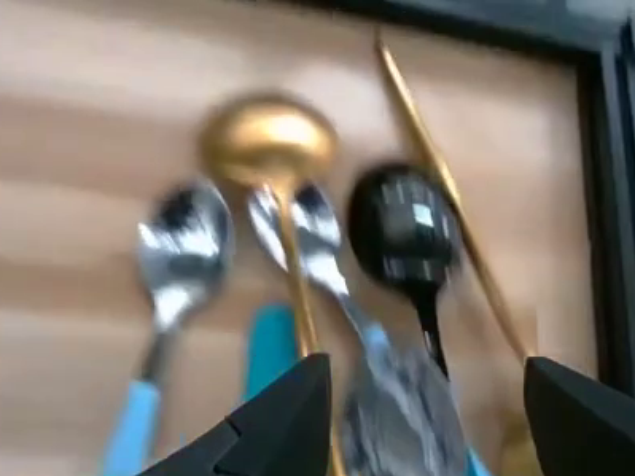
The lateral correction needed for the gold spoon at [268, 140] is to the left.
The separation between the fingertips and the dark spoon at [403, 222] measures 92mm.
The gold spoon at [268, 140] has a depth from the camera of 197mm.
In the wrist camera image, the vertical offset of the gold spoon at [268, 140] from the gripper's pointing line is 38mm up.
